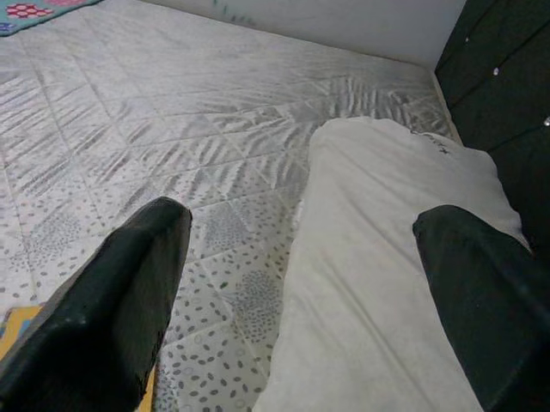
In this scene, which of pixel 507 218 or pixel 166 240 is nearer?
pixel 166 240

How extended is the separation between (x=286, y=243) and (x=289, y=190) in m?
0.13

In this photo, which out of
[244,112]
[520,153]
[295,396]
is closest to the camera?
[295,396]

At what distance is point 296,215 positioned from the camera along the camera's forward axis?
622 mm

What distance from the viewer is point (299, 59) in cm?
114.8

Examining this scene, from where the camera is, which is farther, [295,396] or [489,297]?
[295,396]

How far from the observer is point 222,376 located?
40.5 cm

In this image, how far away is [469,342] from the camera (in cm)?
7.7

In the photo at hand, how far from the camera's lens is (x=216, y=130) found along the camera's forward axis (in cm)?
77.1

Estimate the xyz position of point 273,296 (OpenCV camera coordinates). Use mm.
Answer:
(-4, 133, 495)

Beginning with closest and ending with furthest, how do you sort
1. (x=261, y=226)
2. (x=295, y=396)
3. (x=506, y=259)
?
(x=506, y=259) → (x=295, y=396) → (x=261, y=226)

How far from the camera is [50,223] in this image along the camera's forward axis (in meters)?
0.52

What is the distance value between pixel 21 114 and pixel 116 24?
0.58 meters

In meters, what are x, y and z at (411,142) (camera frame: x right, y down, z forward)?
(0.216, -0.097, 0.562)

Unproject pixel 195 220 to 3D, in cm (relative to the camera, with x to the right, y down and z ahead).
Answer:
(-13.2, 2.9, 57.1)

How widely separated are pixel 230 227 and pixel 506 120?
627mm

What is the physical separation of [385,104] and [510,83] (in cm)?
31.2

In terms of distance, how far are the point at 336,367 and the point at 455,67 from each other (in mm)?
1060

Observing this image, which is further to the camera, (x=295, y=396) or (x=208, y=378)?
(x=208, y=378)

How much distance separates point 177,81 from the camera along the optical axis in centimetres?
90.7

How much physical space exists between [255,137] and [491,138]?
0.53m

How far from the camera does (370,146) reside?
0.56 m

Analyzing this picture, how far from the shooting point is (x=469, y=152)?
599mm
